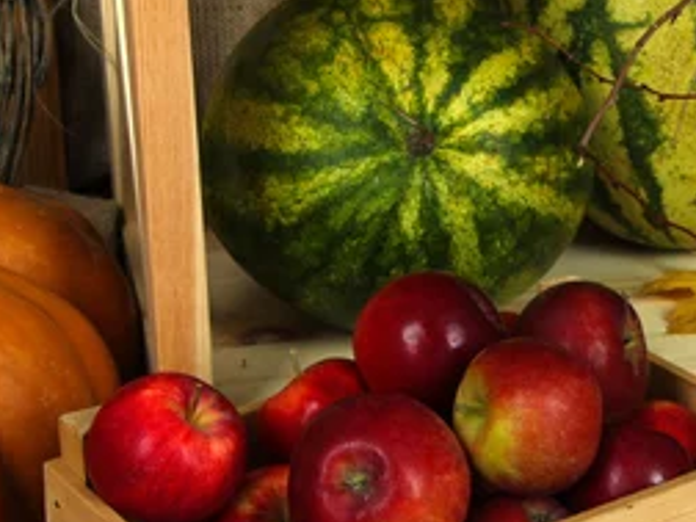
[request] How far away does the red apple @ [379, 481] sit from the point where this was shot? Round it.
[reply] 4 ft
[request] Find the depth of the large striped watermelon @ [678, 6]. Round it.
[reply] 5 ft
